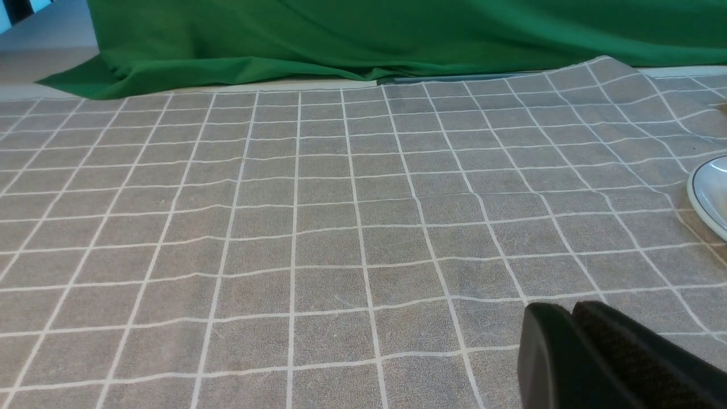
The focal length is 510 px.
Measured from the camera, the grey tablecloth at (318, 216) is 15.7 inches away.
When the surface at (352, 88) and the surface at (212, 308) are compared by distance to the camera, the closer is the surface at (212, 308).
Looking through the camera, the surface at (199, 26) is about 22.7 inches away.
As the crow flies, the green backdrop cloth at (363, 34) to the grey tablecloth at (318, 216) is 11.5 inches.
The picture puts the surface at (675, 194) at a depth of 16.2 inches.
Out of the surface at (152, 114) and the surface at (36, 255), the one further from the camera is the surface at (152, 114).
